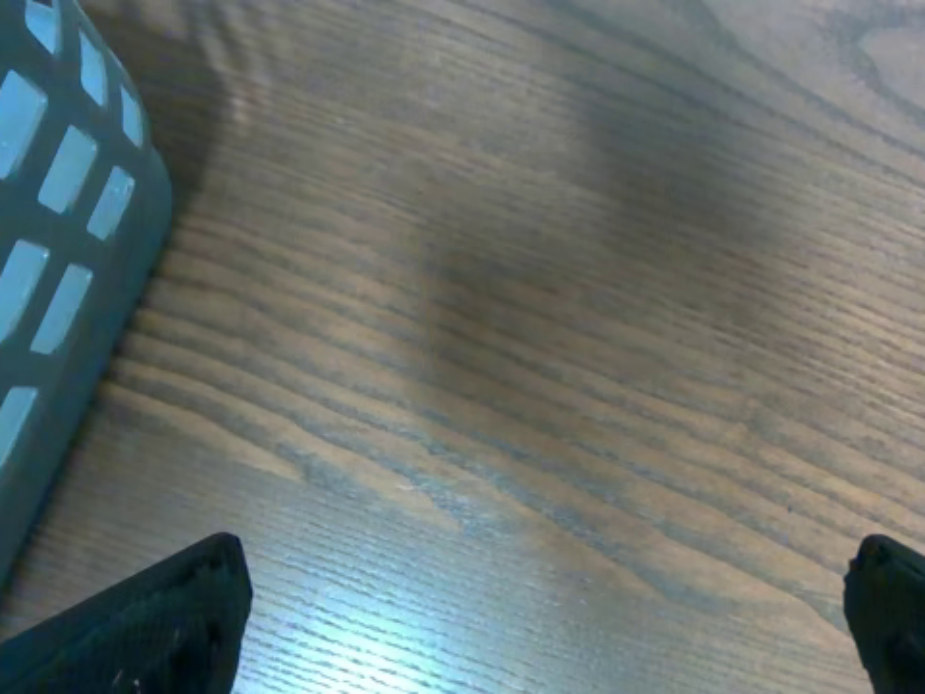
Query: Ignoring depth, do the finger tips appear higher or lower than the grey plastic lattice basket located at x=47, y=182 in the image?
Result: Lower.
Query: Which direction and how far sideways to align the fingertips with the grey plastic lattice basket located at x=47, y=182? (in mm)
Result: Left 125 millimetres.
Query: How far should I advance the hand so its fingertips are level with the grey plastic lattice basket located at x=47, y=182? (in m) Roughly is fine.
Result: 0.09 metres.
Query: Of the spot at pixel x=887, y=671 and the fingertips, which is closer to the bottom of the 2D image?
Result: The spot at pixel x=887, y=671.
